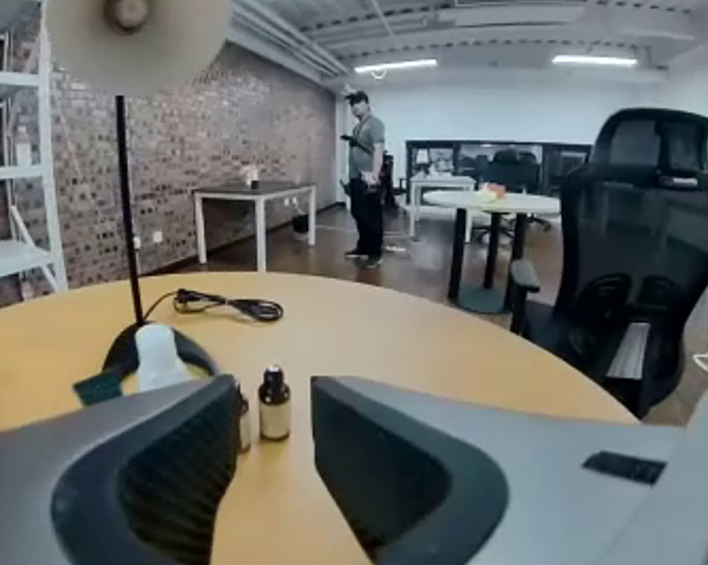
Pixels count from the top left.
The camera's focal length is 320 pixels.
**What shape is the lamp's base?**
The lamp's base is round.

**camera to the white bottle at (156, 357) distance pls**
0.21 meters

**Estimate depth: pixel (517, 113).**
4.59 meters

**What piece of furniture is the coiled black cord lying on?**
the yellowish wooden table

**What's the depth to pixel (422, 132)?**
5.11 meters

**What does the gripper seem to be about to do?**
pick up a small dark bottle

